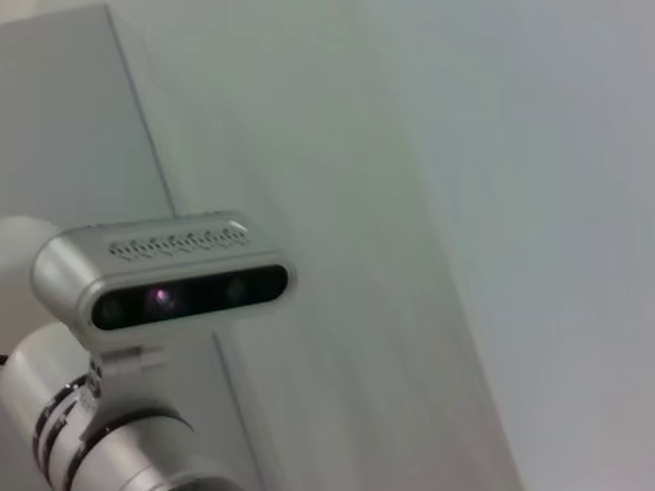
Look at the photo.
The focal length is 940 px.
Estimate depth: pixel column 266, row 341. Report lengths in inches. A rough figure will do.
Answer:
73 in
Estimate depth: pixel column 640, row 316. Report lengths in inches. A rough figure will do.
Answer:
27 in
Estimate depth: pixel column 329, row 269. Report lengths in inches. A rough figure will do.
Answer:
59 in
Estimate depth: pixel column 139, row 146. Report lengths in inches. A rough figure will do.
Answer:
84 in
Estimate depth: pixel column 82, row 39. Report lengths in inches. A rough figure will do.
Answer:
83 in
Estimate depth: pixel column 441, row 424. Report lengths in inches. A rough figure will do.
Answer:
53 in
